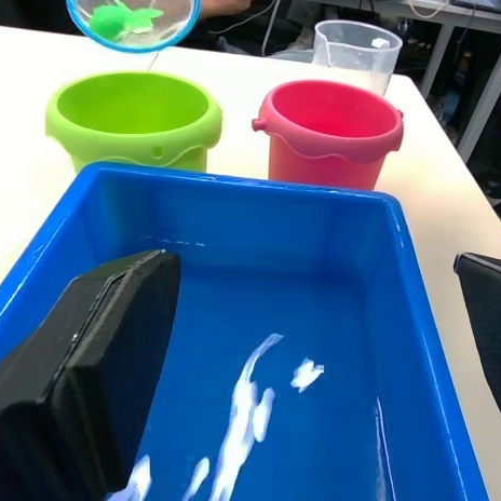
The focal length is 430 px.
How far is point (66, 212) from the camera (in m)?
0.206
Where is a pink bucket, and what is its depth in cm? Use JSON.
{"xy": [329, 141], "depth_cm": 26.2}
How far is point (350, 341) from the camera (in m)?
0.238
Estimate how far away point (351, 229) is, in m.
0.251
